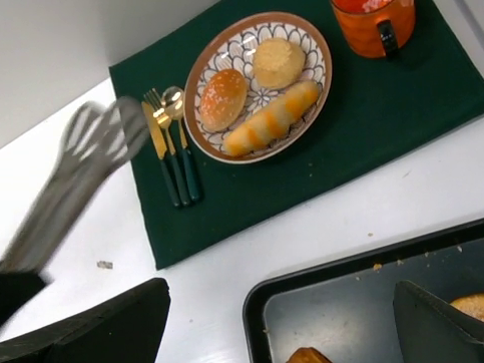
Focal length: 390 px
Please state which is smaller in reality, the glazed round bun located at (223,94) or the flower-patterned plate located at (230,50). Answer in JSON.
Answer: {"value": "glazed round bun"}
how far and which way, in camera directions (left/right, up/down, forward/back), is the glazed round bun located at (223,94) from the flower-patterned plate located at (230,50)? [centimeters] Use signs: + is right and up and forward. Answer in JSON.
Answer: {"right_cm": 0, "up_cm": -8, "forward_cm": -5}
